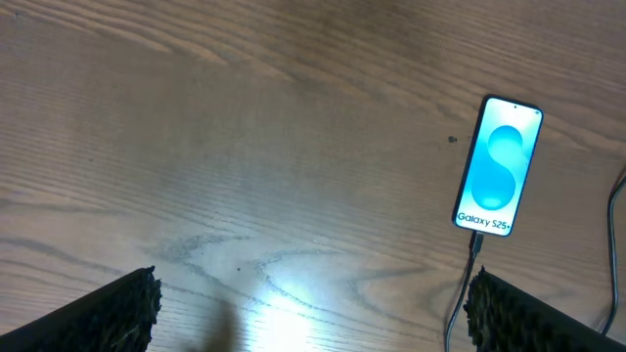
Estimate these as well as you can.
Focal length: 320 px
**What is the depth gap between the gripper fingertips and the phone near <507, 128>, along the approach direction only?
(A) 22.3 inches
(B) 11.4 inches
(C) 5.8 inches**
(B)

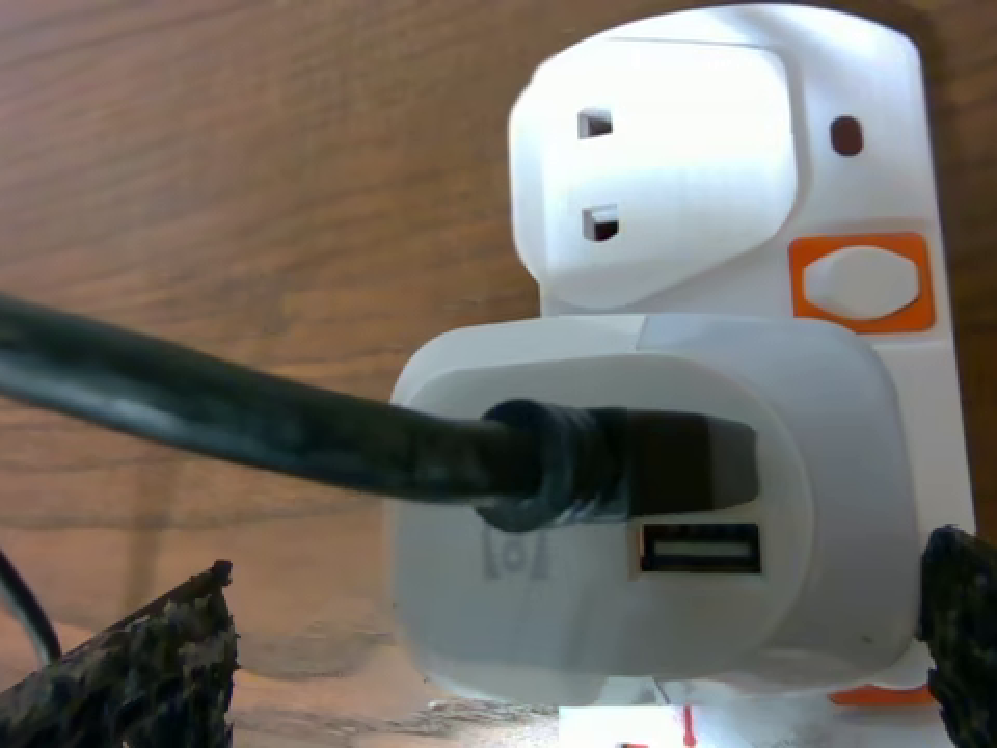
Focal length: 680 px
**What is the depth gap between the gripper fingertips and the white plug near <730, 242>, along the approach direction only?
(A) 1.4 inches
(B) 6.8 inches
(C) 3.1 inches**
(A)

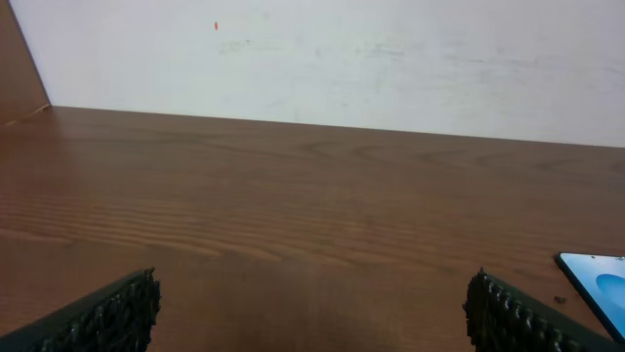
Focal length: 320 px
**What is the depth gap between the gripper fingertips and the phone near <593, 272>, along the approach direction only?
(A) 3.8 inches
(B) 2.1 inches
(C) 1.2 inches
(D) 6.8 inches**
(D)

